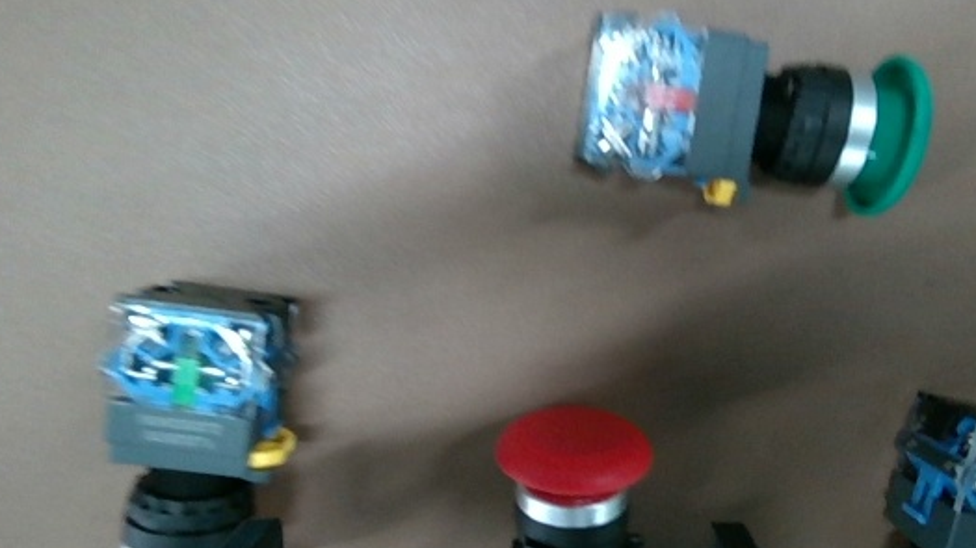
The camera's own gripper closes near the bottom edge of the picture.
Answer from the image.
Q1. How far must the end effector move forward until its tips are level with the red-capped button at pixel column 571, row 452? Roughly is fine. Reply in plain English.
A1. 1 cm forward.

Q2. Which way to the red-capped button at pixel column 571, row 452 from the tool tip, left or right? Reply in plain English.
A2. I'm going with right.

